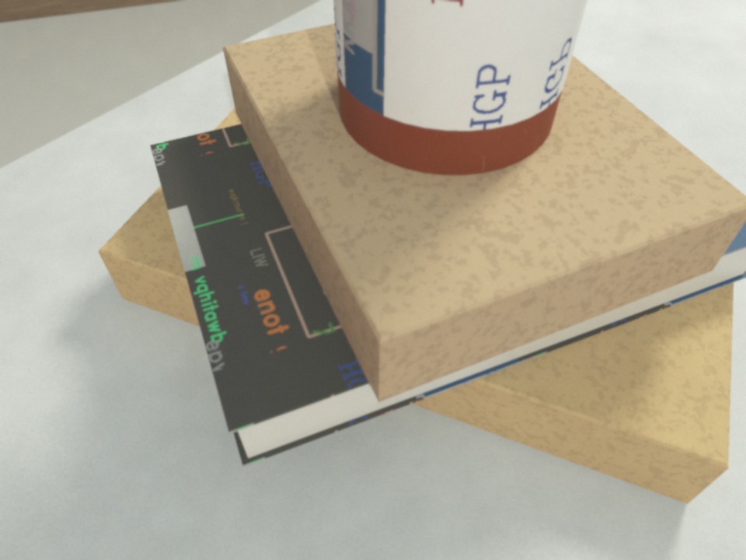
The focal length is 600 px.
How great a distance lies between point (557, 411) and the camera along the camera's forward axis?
176 mm

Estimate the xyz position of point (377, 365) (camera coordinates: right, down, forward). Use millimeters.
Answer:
(1, 20, 140)

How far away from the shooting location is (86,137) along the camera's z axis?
30.5cm

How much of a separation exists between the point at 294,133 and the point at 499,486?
127mm

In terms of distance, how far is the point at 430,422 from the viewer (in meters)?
0.204

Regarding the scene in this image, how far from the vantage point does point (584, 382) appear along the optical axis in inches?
7.11

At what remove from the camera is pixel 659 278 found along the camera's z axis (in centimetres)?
16.7

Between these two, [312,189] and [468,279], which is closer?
[468,279]

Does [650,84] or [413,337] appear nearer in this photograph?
[413,337]

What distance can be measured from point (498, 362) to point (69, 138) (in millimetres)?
248

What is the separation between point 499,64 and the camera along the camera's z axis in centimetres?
14.0

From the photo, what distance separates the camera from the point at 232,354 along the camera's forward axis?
0.530 feet

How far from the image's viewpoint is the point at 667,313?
19.7 cm

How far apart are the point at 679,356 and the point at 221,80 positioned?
10.75 inches

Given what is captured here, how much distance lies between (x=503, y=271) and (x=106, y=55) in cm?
208.0

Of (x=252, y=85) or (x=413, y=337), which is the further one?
(x=252, y=85)

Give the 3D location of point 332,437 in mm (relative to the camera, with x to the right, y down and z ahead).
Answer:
(-13, 53, 200)
